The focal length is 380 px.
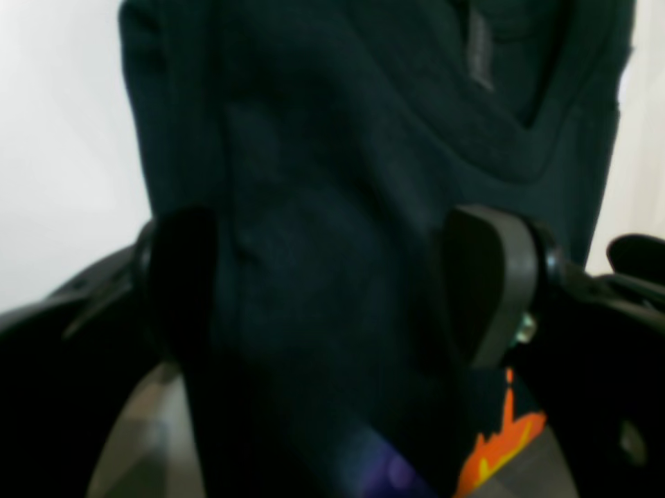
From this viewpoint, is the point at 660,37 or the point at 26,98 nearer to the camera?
the point at 26,98

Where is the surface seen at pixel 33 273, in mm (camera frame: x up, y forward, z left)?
(-6, 95, 76)

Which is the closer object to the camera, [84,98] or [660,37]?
[84,98]

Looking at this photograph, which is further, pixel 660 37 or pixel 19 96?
pixel 660 37

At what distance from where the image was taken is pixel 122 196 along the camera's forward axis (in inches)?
4.13

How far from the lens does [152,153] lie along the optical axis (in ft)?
0.32

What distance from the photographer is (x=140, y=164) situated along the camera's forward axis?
9.9 centimetres

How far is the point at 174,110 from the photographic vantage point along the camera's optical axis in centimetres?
9.5

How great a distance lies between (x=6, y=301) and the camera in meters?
0.09

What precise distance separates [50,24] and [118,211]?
0.05 meters

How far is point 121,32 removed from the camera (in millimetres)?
101

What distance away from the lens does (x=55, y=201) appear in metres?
0.10

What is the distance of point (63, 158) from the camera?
0.10m

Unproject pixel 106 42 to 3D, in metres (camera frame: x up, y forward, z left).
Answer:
(0.055, 0.100, 0.060)

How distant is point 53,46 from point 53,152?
26mm

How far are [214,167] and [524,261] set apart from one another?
0.256 ft

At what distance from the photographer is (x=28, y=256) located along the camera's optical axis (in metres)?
0.10

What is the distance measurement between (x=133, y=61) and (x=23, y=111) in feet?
0.10

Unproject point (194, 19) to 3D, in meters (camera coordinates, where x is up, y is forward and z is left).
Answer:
(0.062, 0.102, 0.037)

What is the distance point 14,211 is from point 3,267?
0.01 m
